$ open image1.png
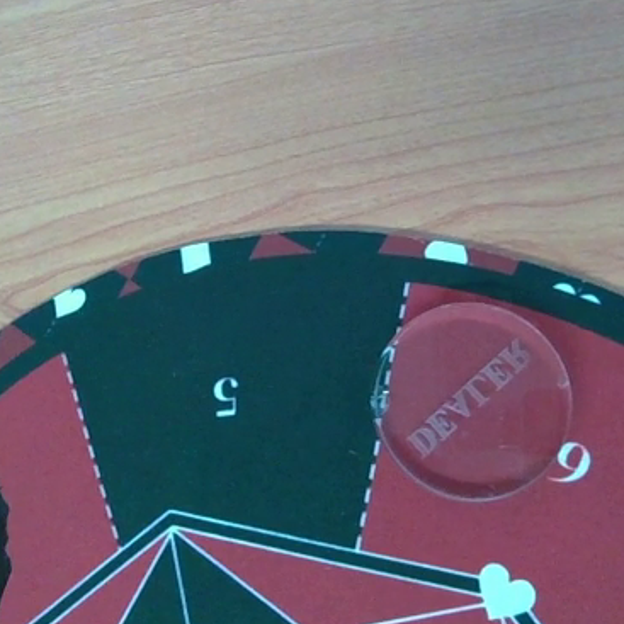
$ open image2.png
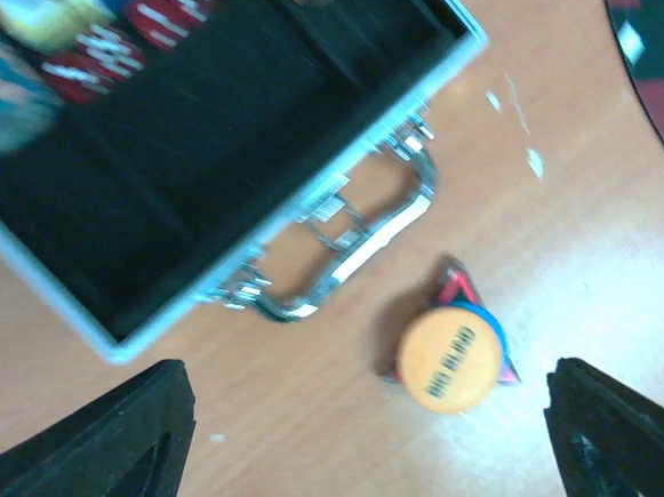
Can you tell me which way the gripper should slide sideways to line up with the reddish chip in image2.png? left
